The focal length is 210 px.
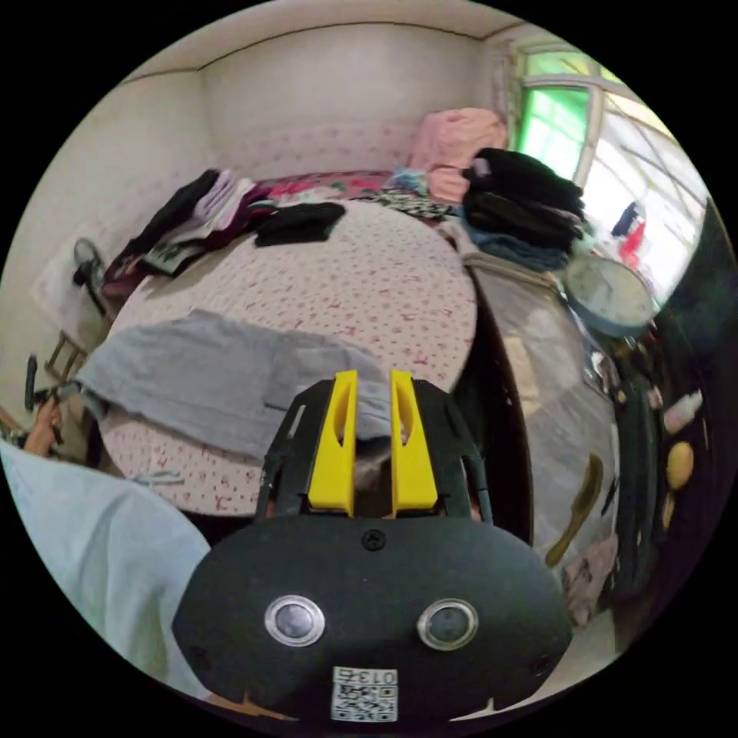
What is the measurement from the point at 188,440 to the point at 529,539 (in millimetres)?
611

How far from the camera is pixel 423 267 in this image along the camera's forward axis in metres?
0.565

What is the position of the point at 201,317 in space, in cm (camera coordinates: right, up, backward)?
(-41.1, 13.6, -41.9)

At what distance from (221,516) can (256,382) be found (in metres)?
0.242

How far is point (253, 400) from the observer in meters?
0.343

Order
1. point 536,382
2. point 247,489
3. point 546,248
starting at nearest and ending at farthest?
point 247,489
point 536,382
point 546,248

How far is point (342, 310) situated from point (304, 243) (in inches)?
15.19

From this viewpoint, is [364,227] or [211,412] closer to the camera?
[211,412]

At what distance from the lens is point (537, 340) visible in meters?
0.410

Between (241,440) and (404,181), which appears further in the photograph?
(404,181)

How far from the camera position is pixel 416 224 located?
0.737 meters

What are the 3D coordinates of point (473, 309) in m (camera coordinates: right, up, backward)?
(0.254, 0.159, -0.481)

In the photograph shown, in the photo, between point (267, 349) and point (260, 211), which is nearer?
point (267, 349)

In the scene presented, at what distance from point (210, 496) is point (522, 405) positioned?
0.559 m

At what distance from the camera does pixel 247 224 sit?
67.9cm

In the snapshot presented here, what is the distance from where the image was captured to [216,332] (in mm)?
411

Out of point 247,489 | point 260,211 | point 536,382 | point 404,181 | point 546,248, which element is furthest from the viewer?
point 404,181

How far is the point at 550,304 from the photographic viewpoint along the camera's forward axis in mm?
489

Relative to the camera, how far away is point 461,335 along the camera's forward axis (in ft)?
1.426

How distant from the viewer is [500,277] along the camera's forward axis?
20.53 inches

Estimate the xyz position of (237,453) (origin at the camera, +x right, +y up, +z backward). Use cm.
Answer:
(-21.8, -13.0, -29.9)

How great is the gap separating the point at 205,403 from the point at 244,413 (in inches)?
3.80

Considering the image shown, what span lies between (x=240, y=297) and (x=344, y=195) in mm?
1310
